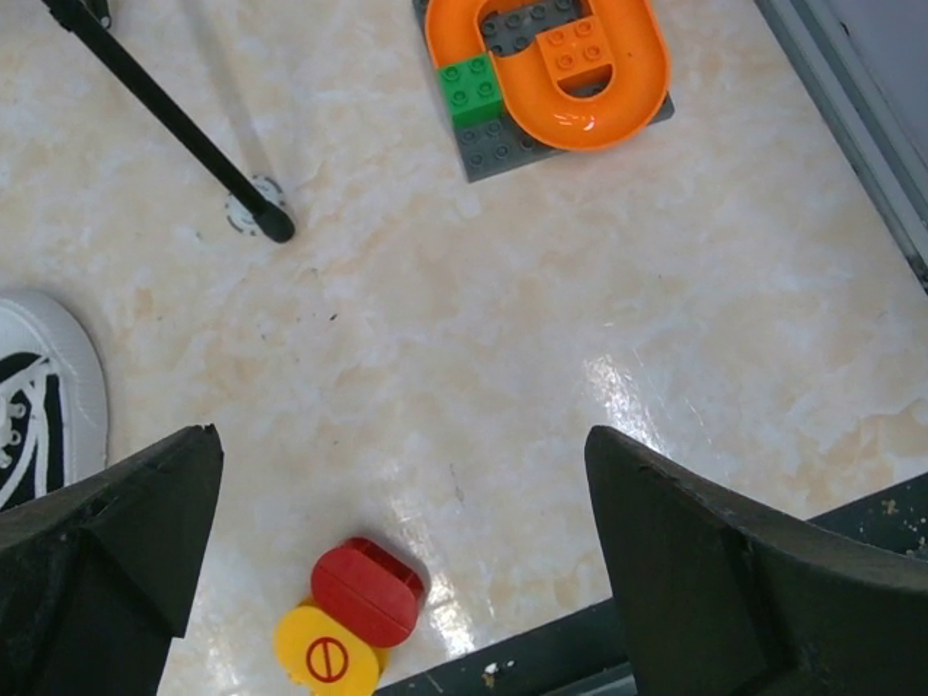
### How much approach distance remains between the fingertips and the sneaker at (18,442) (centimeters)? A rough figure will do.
11

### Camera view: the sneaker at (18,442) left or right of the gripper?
left

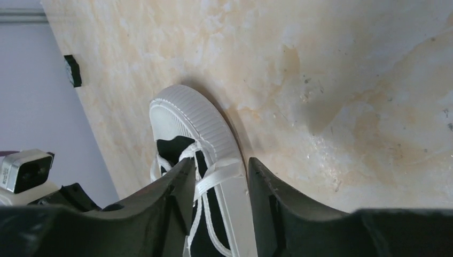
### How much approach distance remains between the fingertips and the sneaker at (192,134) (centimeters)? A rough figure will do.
5

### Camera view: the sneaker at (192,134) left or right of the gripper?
left

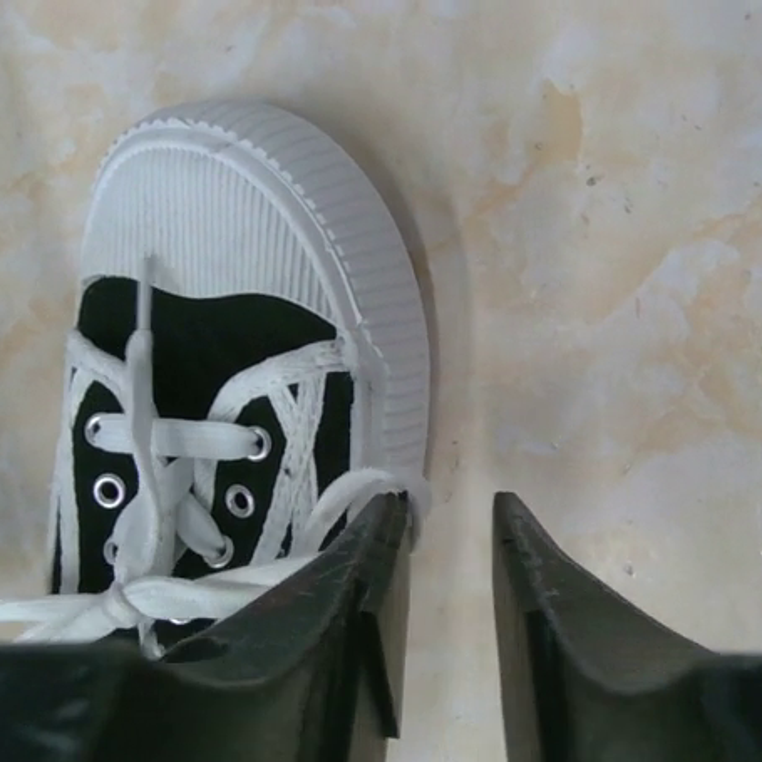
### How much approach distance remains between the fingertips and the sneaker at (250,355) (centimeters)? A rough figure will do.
4

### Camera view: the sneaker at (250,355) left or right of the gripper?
left

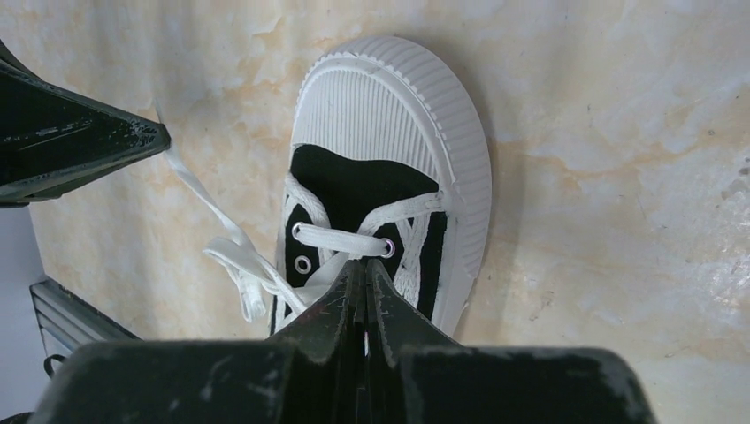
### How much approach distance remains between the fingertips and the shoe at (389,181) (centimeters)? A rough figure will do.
3

